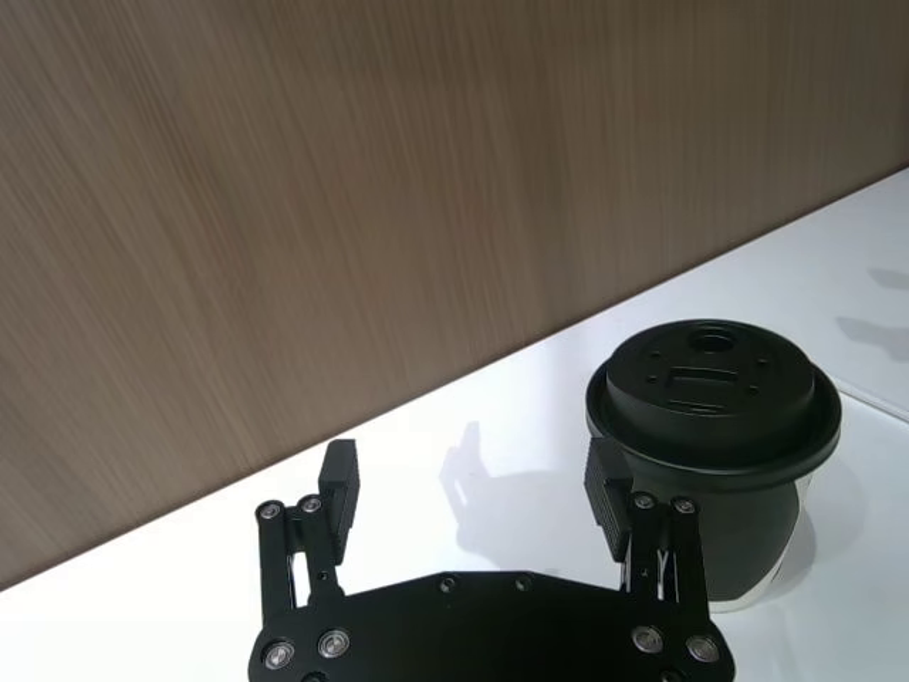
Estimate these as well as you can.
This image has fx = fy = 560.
Question: how far away is the black plastic lid at (717, 405) from the camera in this shot
Answer: 19 cm

Question: Is the black plastic lid at (717, 405)'s width bigger than 19 cm?
Answer: No

